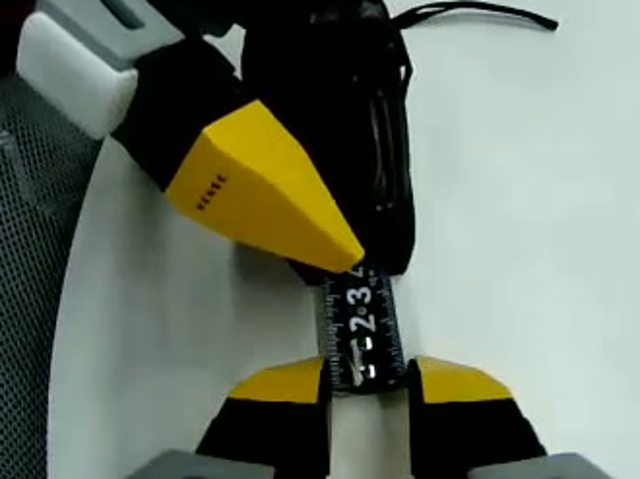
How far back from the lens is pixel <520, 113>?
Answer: 17.3 cm
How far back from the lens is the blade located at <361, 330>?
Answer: 12.1 cm
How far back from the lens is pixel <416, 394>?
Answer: 9.5 cm
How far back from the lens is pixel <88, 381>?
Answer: 14.8 cm
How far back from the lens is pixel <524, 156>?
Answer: 16.1 cm
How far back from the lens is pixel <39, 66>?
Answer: 7.1 cm
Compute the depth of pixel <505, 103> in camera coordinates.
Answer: 17.7 cm
